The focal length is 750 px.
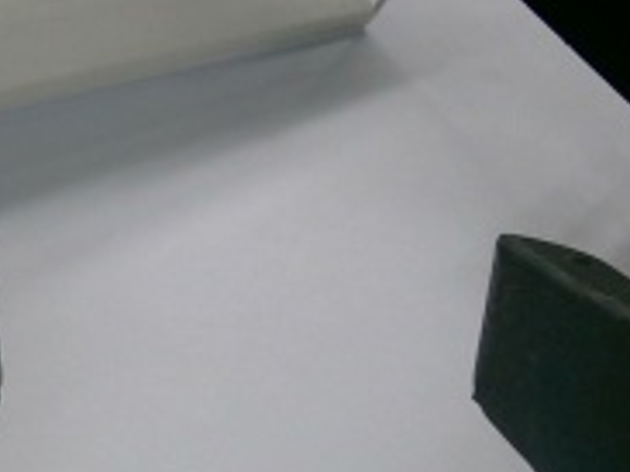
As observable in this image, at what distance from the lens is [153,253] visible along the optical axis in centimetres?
27.3

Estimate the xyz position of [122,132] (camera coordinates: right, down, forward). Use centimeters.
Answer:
(-7.9, -4.3, 30.2)

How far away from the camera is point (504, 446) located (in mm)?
309

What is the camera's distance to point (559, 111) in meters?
0.522

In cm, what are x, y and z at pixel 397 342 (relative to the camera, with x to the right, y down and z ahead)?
(3.3, 4.4, 31.3)

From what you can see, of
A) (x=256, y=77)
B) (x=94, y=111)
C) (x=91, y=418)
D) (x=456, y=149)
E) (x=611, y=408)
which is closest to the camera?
(x=611, y=408)

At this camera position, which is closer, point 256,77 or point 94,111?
point 94,111

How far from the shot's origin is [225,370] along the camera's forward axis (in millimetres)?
258

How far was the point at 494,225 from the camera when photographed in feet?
1.316

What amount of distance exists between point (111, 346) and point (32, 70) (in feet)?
0.374

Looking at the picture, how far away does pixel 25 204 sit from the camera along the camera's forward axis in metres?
0.255

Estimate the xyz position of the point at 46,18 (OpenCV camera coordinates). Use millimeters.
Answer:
(-109, -89, 298)

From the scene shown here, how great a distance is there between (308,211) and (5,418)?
0.549 ft

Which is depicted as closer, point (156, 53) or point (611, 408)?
point (611, 408)

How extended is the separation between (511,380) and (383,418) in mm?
182

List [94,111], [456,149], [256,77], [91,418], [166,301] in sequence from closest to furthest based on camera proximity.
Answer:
[91,418] → [166,301] → [94,111] → [256,77] → [456,149]

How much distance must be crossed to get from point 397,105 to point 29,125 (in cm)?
21.3

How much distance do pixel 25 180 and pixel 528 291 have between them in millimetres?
207

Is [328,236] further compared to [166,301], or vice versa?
[328,236]

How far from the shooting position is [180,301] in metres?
0.266

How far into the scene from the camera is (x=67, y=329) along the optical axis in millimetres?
234

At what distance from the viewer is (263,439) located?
249 millimetres

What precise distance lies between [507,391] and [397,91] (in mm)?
339
